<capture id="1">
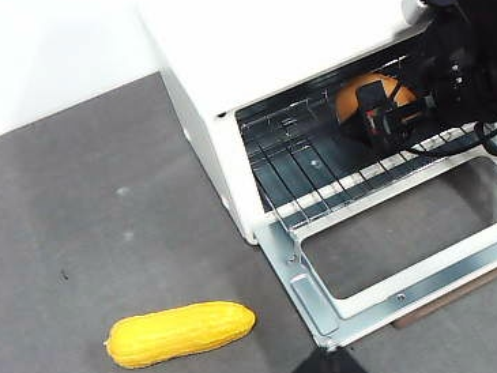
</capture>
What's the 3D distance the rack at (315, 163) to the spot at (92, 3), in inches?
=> 13.8in
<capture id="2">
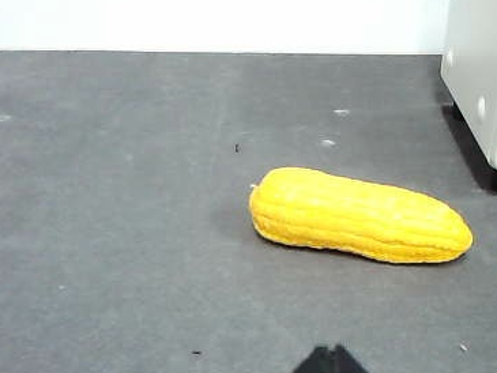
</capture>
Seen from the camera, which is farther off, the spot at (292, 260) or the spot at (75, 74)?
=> the spot at (75, 74)
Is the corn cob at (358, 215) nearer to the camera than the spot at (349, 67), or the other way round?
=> the corn cob at (358, 215)
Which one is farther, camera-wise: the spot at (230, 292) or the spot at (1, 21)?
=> the spot at (1, 21)
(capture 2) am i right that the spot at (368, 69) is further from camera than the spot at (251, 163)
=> yes
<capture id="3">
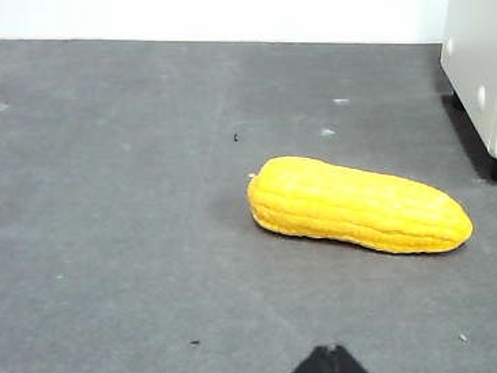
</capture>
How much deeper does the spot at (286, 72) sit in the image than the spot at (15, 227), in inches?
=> 9.7in
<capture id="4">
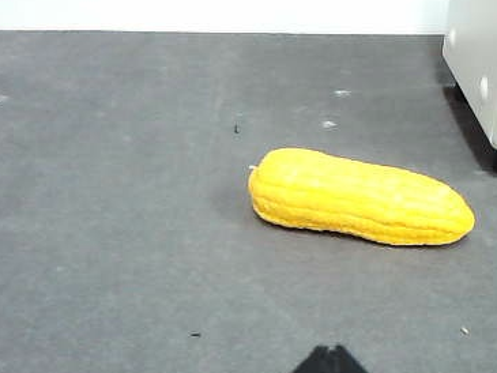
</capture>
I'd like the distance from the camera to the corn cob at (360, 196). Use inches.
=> 13.7in
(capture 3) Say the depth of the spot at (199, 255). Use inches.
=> 14.4in
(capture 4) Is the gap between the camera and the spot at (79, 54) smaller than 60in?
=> yes
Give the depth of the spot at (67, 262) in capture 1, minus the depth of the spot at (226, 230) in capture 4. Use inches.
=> 12.6in
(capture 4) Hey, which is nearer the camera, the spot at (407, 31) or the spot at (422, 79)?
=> the spot at (422, 79)
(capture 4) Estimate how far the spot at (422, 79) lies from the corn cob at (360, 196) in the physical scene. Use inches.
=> 11.6in
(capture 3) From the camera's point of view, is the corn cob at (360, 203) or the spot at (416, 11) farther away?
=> the spot at (416, 11)
